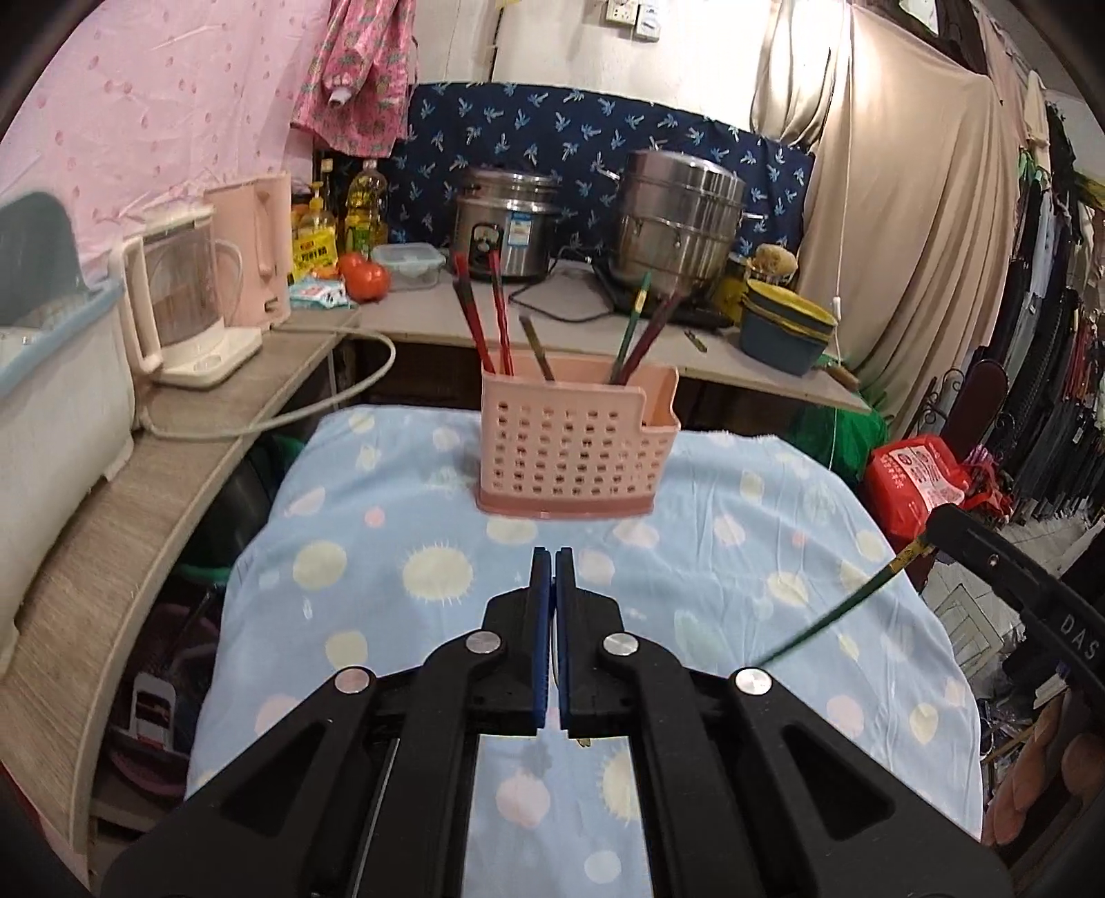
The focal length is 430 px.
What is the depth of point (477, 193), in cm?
79.8
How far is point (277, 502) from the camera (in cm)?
37.4
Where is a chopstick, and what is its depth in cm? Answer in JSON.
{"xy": [504, 329], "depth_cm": 37.5}
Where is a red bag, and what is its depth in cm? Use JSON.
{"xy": [915, 475], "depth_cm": 82.4}
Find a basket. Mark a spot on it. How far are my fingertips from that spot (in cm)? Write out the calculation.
Where the fingertips would meet: pixel (552, 558), depth ≈ 13.1 cm
Basket: pixel (573, 447), depth ≈ 37.9 cm
Ahead = object depth - fingertip depth = 37.9 - 13.1 = 24.8 cm
Right of the fingertips ≈ 1.8 cm
Down from the fingertips ≈ -3.6 cm
Total distance = √(ahead² + right² + down²) = √(24.8² + 1.8² + (-3.6)²) = 25.1 cm
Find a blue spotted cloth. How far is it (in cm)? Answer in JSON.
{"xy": [378, 559], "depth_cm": 34.2}
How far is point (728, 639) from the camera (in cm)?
32.3
